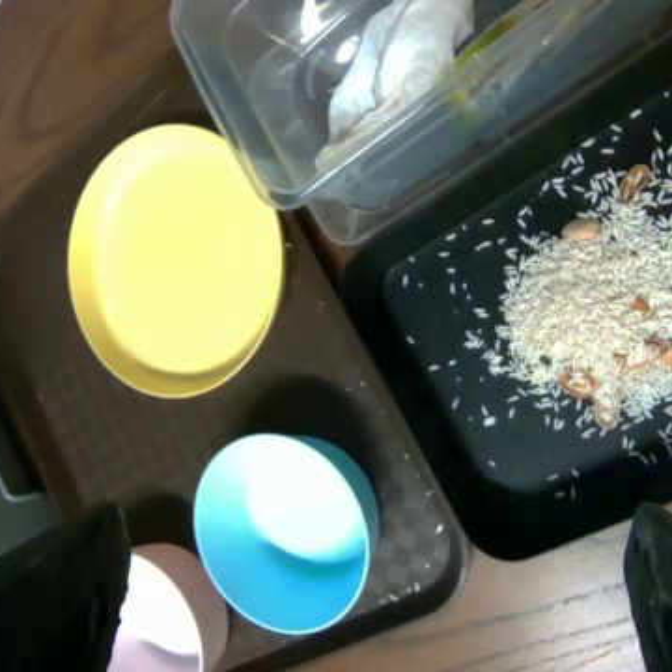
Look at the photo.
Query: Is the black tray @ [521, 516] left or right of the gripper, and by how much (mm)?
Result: 86 millimetres right
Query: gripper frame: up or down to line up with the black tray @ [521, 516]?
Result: down
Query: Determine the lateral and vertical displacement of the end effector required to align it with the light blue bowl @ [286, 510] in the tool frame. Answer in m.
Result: 0.057 metres left; 0.205 metres down
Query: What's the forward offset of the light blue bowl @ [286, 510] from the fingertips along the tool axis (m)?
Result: 0.248 metres
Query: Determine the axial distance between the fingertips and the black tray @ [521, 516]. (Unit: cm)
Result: 20.1 centimetres
